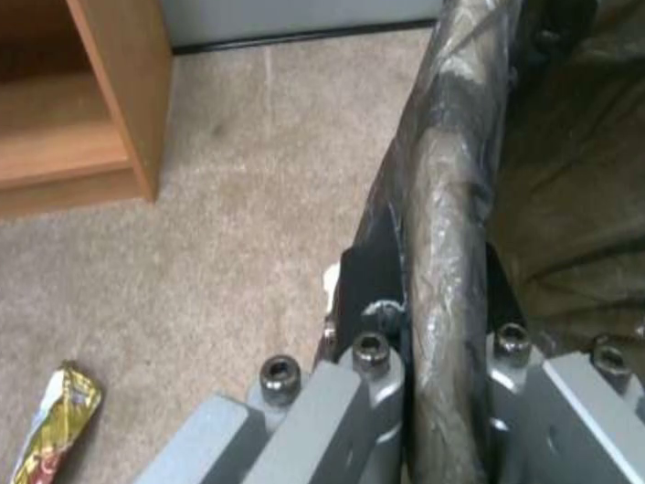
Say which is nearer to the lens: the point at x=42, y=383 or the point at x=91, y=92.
point at x=42, y=383
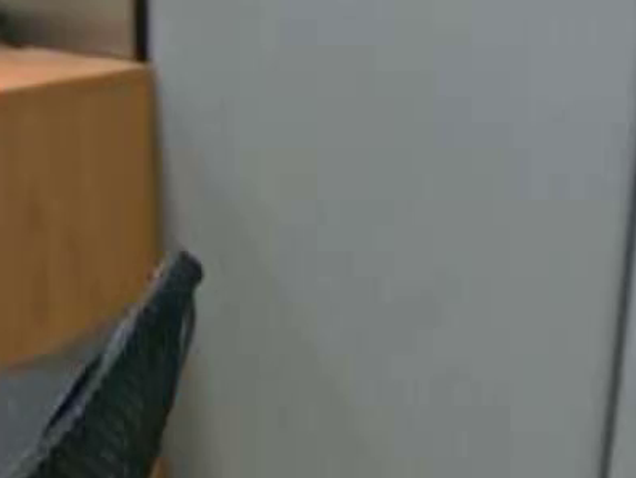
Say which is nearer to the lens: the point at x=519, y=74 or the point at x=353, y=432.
point at x=519, y=74
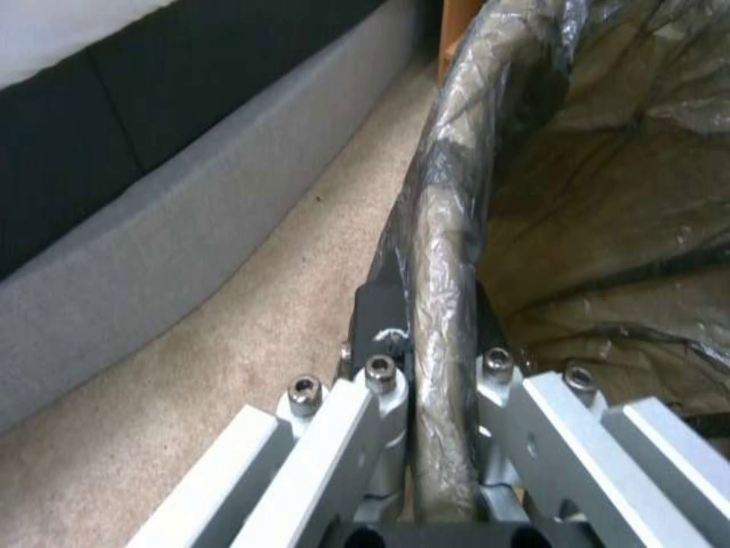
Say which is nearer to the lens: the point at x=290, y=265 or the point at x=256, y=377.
point at x=256, y=377
